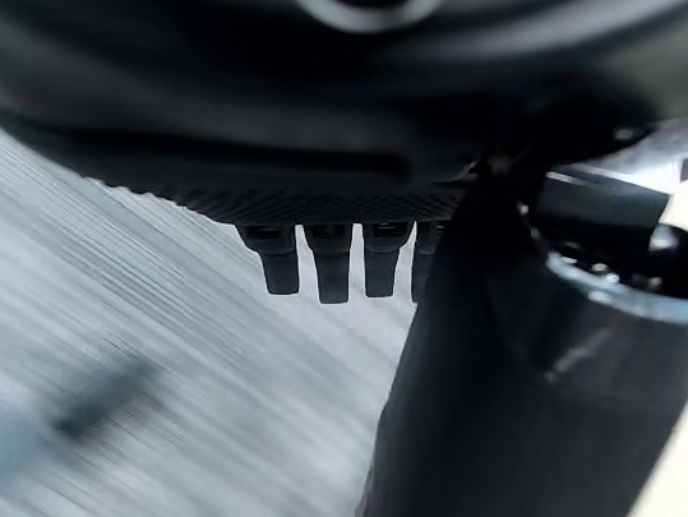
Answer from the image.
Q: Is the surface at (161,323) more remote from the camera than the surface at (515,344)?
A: Yes.
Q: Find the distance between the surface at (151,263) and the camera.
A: 45.9 cm.
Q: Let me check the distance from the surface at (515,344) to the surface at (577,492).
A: 2.8 cm.
